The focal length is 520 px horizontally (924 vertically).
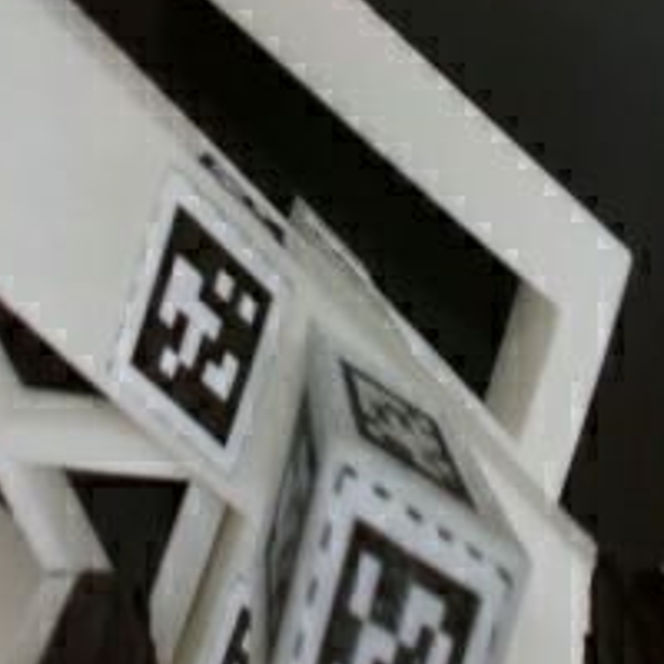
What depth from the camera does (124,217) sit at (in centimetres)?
9.3

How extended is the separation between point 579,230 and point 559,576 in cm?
8.2

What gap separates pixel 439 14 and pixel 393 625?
14.9 centimetres

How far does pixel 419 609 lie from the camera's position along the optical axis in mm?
74

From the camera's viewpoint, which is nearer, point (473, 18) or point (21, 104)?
point (21, 104)

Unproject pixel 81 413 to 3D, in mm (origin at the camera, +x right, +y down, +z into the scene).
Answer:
(-51, 9, 108)

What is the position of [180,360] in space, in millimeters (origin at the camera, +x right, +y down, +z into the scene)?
(-28, 3, 98)

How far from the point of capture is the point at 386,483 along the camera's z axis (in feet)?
0.232

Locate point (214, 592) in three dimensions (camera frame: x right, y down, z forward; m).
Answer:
(-0.024, 0.030, 0.109)

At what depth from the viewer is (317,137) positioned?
7.50 inches

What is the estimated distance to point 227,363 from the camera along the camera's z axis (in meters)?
0.099

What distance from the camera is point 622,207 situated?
0.686 feet

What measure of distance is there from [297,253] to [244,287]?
0.013 metres

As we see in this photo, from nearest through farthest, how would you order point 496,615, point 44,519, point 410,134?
point 496,615, point 44,519, point 410,134

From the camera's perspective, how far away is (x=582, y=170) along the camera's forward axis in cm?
20.5

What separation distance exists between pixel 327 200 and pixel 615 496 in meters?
0.146

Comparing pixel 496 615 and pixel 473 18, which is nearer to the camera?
pixel 496 615

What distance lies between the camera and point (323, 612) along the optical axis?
0.072m

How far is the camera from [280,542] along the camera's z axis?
85 millimetres

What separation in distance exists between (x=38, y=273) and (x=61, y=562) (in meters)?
0.039

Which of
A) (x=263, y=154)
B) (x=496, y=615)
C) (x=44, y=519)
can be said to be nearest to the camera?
(x=496, y=615)
